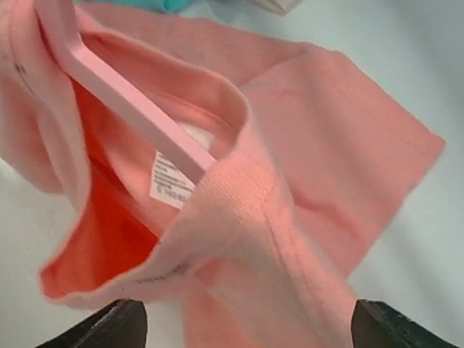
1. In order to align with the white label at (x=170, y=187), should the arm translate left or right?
Looks like left.
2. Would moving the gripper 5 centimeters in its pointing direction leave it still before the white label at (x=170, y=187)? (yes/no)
Yes.
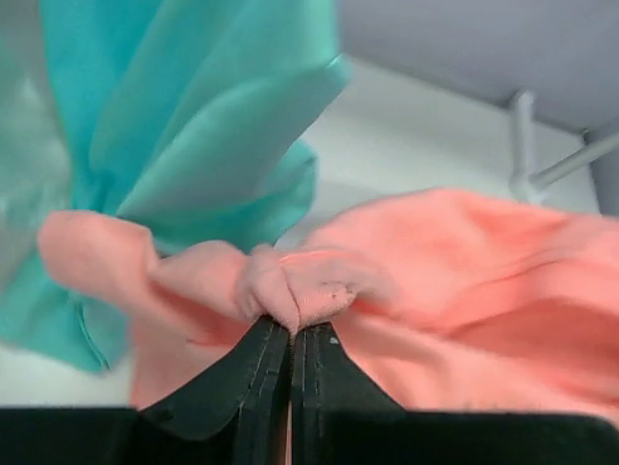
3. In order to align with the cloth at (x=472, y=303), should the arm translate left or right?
Looks like right.
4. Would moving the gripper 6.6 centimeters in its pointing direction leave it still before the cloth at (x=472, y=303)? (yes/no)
No.
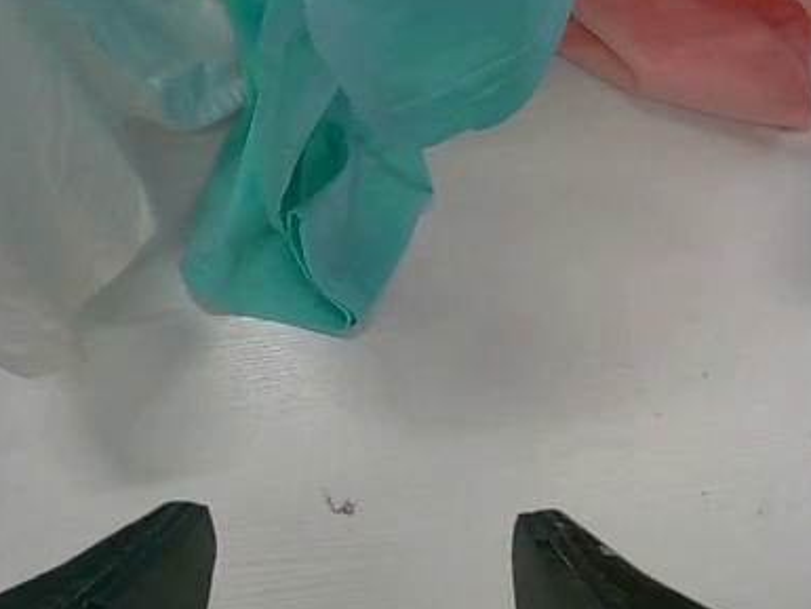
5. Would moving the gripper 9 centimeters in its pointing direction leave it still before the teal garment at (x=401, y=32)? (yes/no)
Yes.
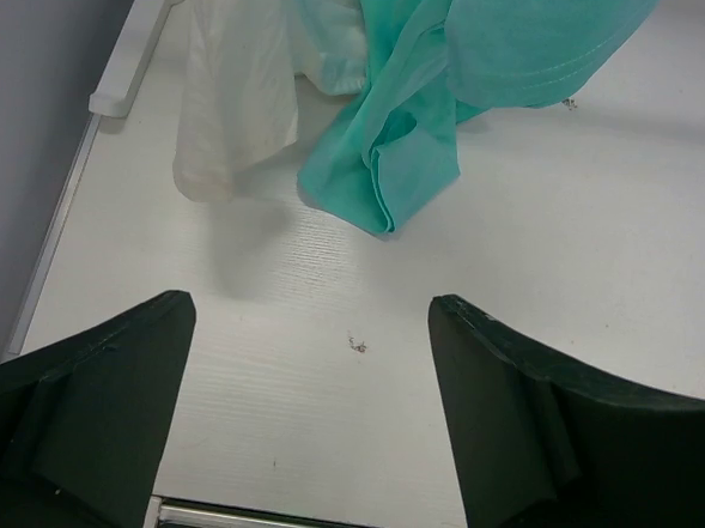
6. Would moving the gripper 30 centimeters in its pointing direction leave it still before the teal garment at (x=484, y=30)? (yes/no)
No.
